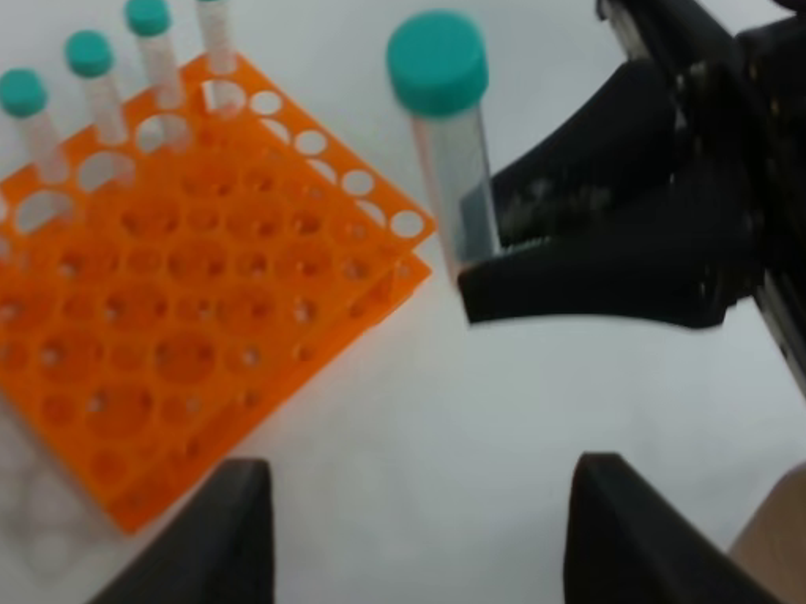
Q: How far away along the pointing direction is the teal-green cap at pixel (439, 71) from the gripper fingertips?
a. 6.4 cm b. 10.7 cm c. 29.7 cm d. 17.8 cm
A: b
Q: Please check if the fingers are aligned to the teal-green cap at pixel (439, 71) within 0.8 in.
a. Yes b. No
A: b
